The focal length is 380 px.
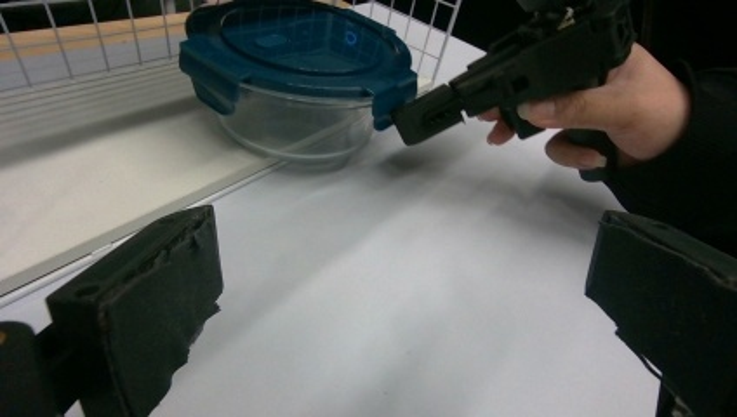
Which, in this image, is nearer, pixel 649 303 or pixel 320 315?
pixel 649 303

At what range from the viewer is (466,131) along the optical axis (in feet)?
1.220

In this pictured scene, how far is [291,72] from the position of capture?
22.5 centimetres

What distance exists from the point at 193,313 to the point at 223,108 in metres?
0.182

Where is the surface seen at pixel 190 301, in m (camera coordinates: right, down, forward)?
(-0.037, 0.019, 0.078)

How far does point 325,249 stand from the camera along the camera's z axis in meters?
0.231

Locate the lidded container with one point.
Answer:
(299, 66)

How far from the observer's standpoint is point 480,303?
0.225 m

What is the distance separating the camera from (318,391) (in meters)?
0.170

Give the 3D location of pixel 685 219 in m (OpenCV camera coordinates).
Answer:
(0.212, 0.008, 0.248)

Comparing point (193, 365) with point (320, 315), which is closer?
point (193, 365)

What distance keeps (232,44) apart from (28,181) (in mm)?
136

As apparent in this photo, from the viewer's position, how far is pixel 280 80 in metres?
0.215

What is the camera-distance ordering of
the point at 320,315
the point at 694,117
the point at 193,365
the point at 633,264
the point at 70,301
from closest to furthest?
the point at 70,301 → the point at 633,264 → the point at 193,365 → the point at 320,315 → the point at 694,117

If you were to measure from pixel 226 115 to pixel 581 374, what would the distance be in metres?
0.260

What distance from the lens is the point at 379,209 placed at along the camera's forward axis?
0.266m

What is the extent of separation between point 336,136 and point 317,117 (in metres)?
0.025

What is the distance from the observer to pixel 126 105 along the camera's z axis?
269mm
